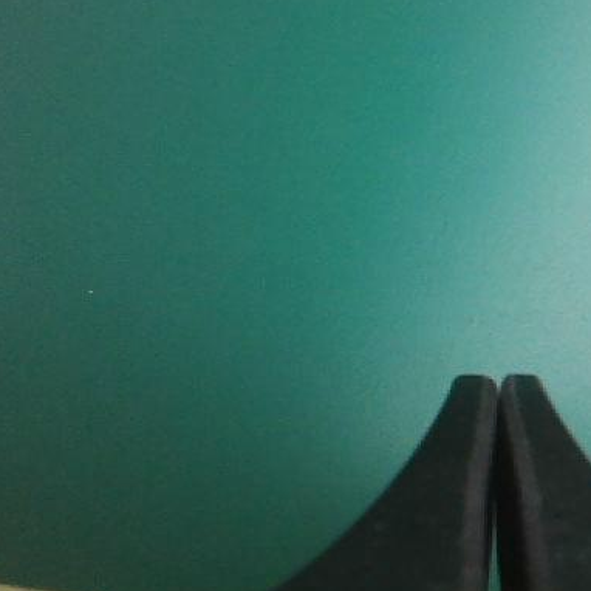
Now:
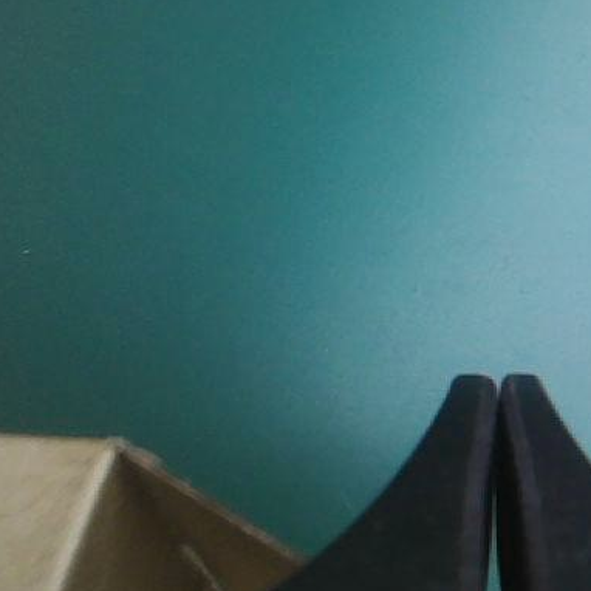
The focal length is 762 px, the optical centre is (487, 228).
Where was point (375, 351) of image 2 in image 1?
[432, 386]
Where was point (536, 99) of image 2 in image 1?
out of view
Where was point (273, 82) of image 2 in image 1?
[323, 107]
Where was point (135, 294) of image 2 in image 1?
[193, 330]
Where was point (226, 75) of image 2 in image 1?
[278, 102]
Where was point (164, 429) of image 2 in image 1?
[223, 468]
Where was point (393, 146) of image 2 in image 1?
[447, 168]
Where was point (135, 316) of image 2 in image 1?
[193, 352]
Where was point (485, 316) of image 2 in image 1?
[547, 347]
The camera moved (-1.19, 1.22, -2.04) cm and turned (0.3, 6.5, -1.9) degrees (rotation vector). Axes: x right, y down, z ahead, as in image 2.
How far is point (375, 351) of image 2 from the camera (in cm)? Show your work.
Match in image 1: (432, 386)
Lens distortion: small
Without the rotation = (432, 386) rotated by (-0.3, -6.5, 1.9) degrees = (339, 389)
Shift in y = 389 − 351 = 38 px
Pixels from centre = 389 − 228 = 161 px
Depth = (focal length × move down − pixels from centre × move ahead) ÷ shift = (762 × 1.22 − 161 × (-2.04)) ÷ 38 = (929.64 − (-328.44)) ÷ 38 = 1258.08 ÷ 38 = 33.1 cm
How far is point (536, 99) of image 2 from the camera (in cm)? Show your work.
Match in image 1: out of view, so can't triangulate
Depth by eye ≈ 37.1 cm
